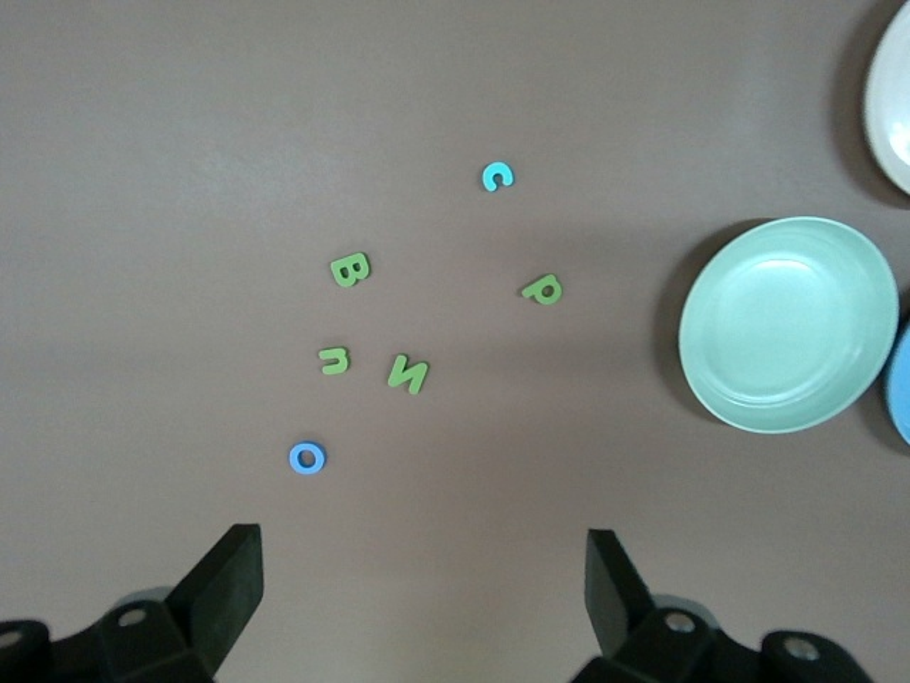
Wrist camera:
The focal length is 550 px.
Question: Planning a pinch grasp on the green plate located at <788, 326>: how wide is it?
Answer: 0.197 metres

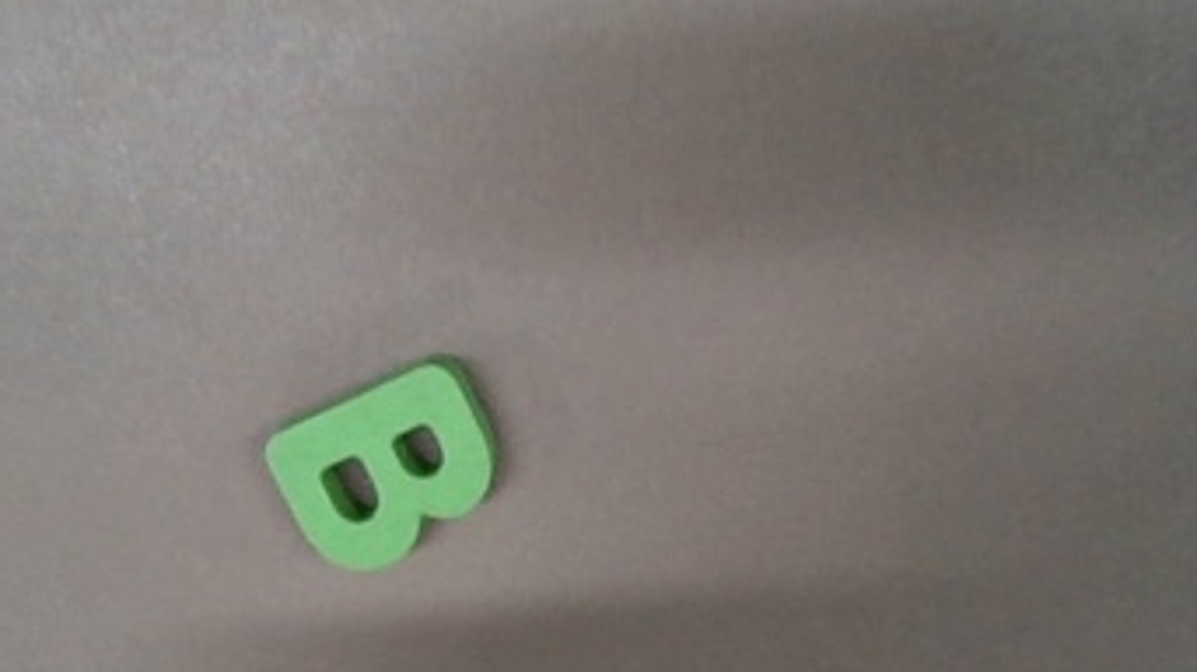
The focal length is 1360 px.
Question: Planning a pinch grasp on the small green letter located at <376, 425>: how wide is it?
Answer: 0.022 metres

